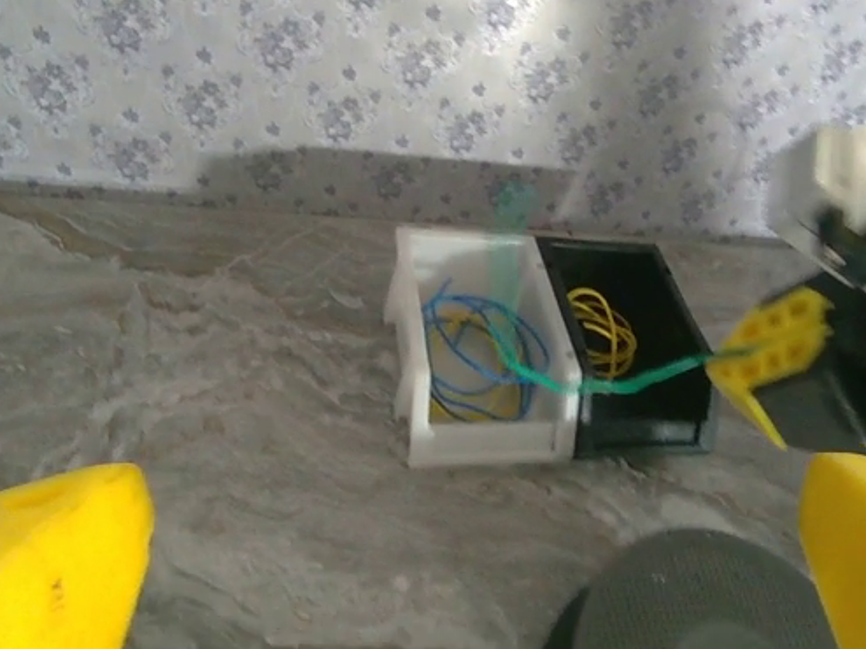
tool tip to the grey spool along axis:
210 millimeters
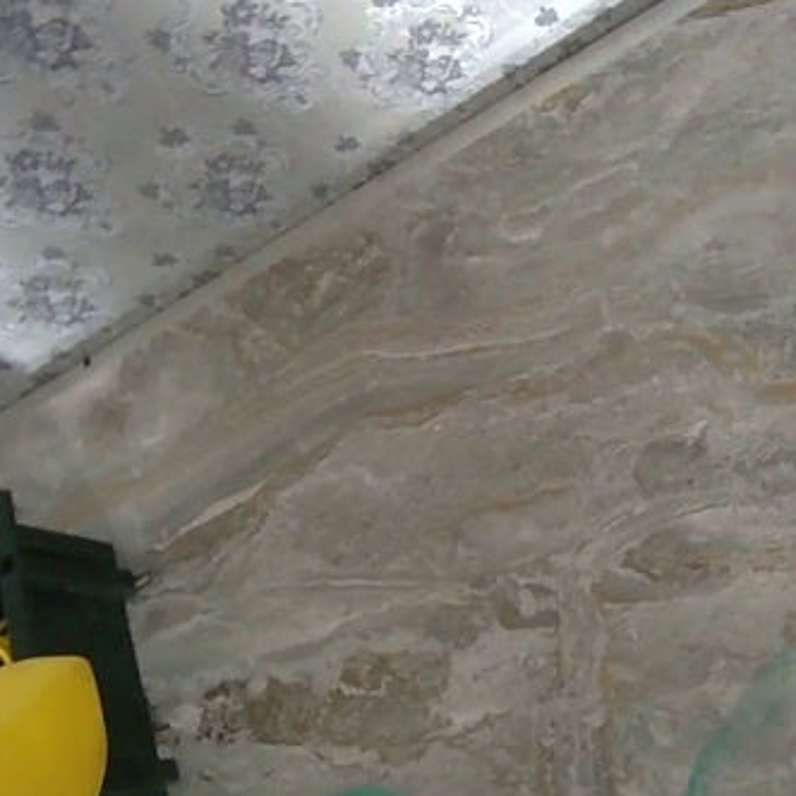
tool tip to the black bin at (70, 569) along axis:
265 millimeters
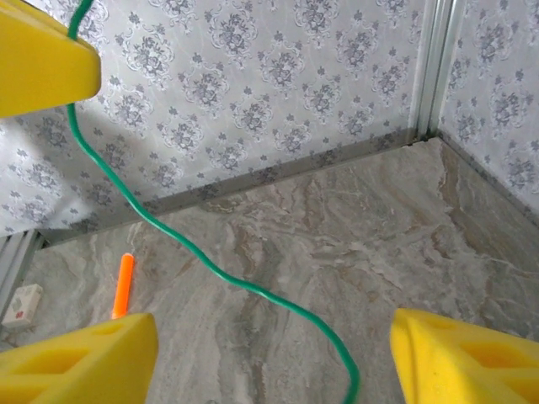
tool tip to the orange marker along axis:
327 millimeters
